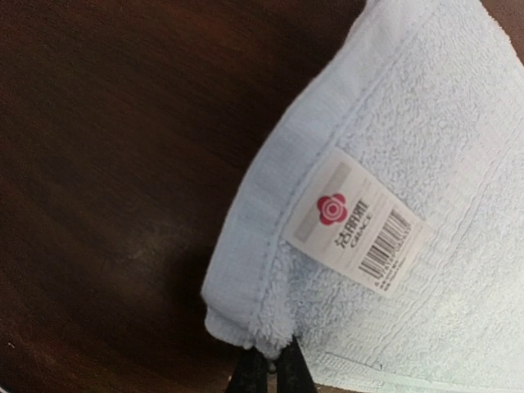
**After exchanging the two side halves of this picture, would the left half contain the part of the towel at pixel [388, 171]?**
yes

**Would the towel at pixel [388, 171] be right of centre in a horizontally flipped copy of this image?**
no

